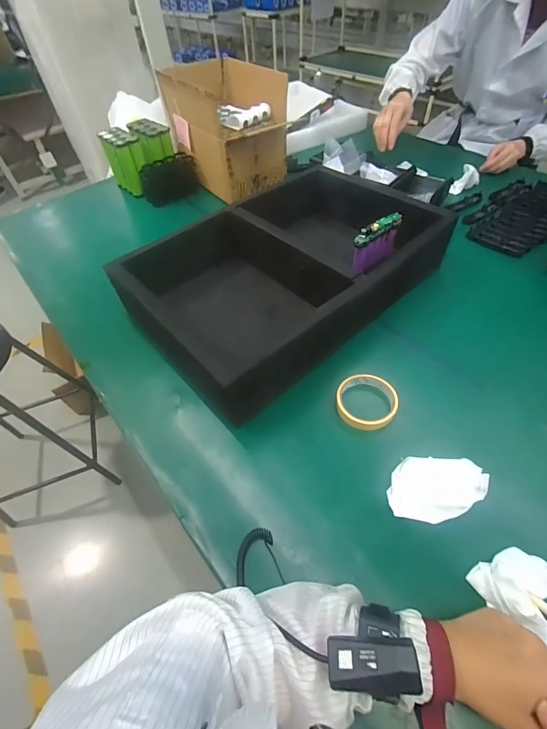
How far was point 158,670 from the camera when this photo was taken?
22.1 centimetres

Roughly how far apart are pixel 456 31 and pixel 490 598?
1.272 meters

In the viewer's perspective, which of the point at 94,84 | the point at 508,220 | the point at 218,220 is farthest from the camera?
the point at 94,84

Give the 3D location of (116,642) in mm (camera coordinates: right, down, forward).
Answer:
(-122, 217, 259)

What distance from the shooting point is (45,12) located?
1718mm

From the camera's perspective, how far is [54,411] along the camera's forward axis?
147.5cm

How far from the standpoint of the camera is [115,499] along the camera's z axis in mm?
1185

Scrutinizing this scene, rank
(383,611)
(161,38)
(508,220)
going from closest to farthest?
(383,611)
(508,220)
(161,38)

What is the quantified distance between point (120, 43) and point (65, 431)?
2.213m

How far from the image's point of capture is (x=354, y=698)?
0.893 ft

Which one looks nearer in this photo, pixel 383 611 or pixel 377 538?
pixel 383 611

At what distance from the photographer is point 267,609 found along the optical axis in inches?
12.63

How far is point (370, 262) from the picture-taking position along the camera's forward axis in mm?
652

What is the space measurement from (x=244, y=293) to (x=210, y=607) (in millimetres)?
500

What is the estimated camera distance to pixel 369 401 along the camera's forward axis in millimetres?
504

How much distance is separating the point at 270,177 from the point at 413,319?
1.894ft

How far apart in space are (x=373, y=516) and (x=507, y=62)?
1.217m

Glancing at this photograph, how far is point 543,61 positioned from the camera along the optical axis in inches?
33.32

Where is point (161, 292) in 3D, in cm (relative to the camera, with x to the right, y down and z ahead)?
(-21.6, -14.0, 64.3)

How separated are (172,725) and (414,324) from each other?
0.610m

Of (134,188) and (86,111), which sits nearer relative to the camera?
(134,188)

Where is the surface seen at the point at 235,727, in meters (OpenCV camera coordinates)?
(-0.022, 0.205, 0.189)

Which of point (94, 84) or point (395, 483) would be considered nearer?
point (395, 483)
